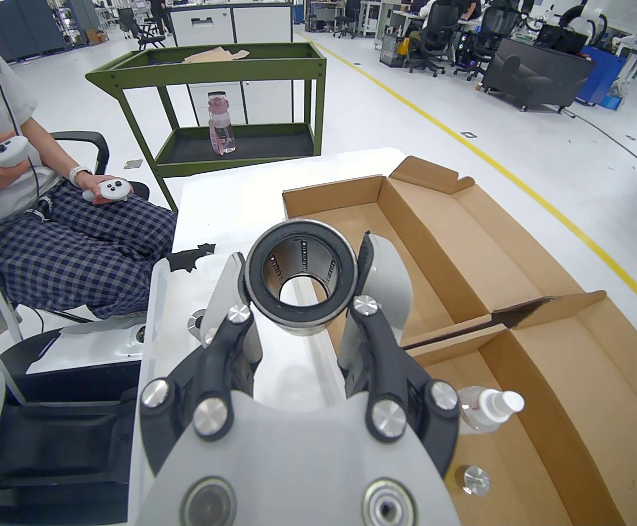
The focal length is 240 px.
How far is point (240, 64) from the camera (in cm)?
65.4
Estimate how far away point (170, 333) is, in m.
0.34
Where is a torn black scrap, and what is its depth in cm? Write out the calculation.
Pixel: (184, 260)
Edge pixels: (170, 266), (213, 252)
Size in pixels = √((213 - 170)² + (266 - 252)²) = 45 px
True size ≈ 6.1 cm
Distance from the camera = focal length · true size / size in pixels = 240 · 6.1 / 45 = 32.5 cm
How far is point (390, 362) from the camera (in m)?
0.07
